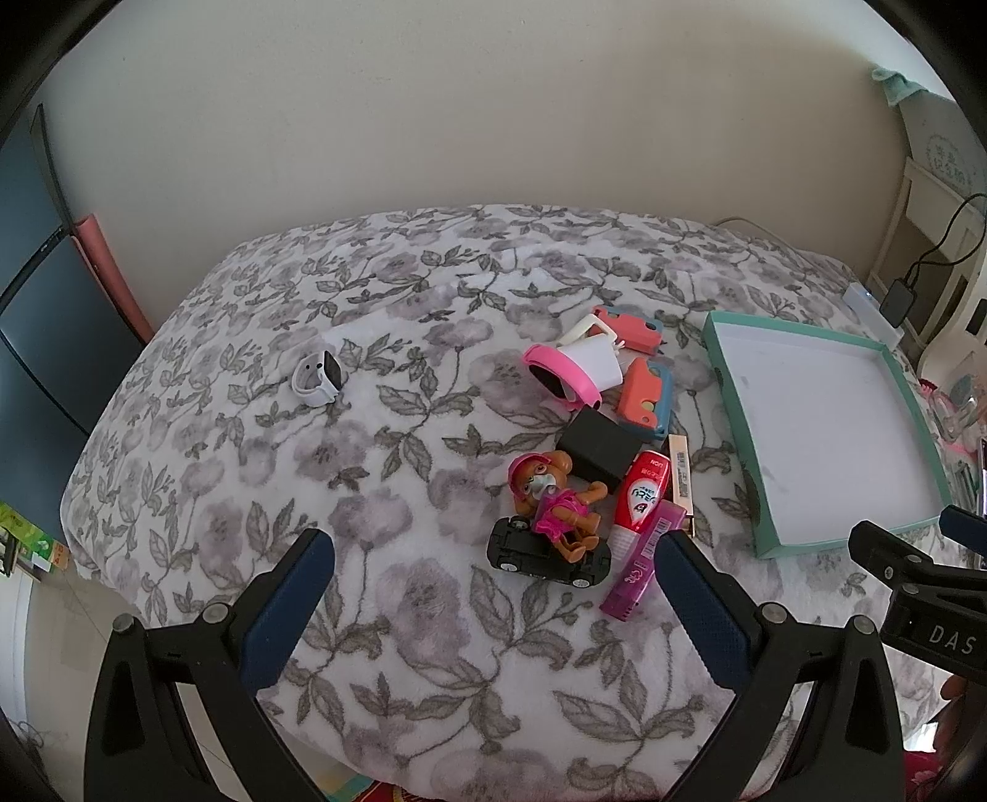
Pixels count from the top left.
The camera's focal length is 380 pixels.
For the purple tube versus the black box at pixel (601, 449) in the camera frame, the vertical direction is down.
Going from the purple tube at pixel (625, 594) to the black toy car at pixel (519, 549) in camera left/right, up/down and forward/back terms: 6.4 cm left, 3.0 cm up and 0.9 cm forward.
